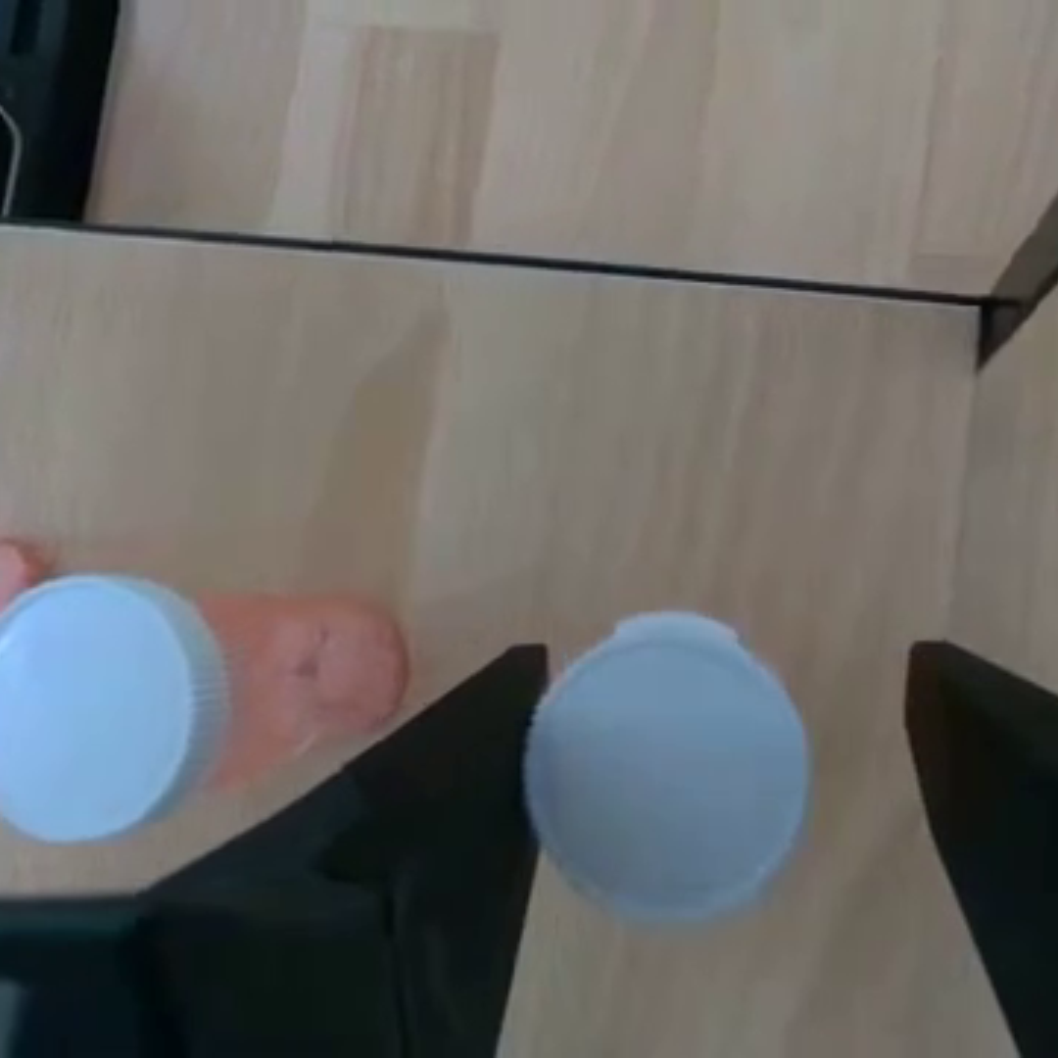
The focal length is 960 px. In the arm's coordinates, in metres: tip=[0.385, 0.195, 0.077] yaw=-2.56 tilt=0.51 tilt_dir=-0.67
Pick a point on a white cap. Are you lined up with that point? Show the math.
White cap: at (668, 771)
Going straight down, the gripper lands at: (756, 690)
Gap right in the picture ≈ -0.006 m
Gap up in the picture ≈ -0.006 m
Picture right, in the arm's axes = (cos(yaw), sin(yaw)) = (cos(-2.56), sin(-2.56)) = (-0.836, -0.549)
Picture up, in the arm's axes = (-sin(yaw), cos(yaw)) = (0.549, -0.836)
Move = gap right × picture right + gap up × picture up = -0.006 × (-0.836, -0.549) + (-0.006) × (0.549, -0.836) = (0.002, 0.008) m
Goal = tip + move = (0.385, 0.195) + (0.002, 0.008) = (0.387, 0.203) m
Length of the move = √(0.002² + 0.008²) = 0.008 m
Lined up (within 0.02 m)? 0.008 < 0.02, so yes
